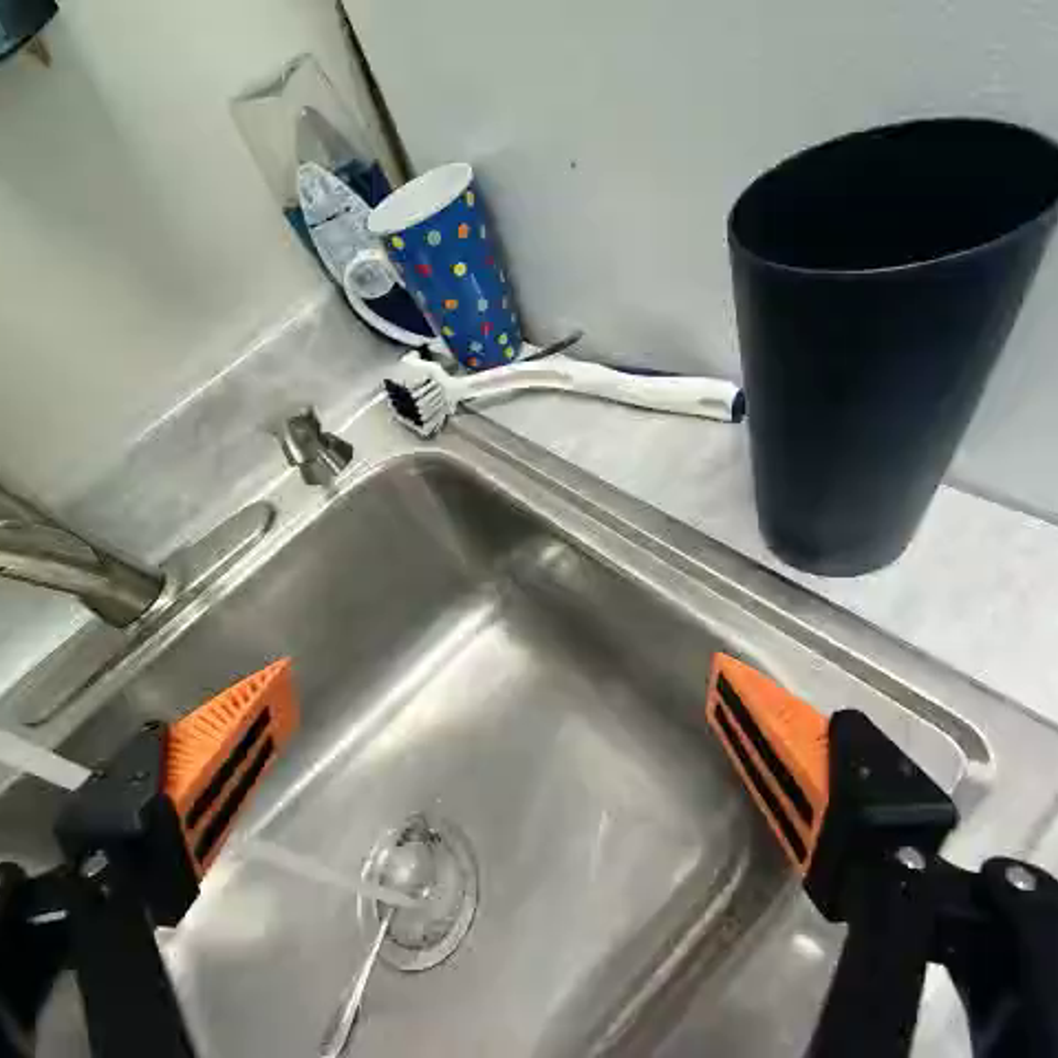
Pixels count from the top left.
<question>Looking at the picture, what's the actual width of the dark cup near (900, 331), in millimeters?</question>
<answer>92 millimeters</answer>
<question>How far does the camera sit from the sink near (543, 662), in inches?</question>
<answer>20.2 inches</answer>
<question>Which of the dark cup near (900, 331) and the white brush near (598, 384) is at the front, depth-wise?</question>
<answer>the dark cup</answer>
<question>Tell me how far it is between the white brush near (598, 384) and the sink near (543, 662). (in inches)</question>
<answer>10.5 inches</answer>
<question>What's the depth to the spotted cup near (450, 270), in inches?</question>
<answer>15.5 inches</answer>
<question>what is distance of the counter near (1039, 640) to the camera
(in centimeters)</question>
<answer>21.7 centimeters</answer>
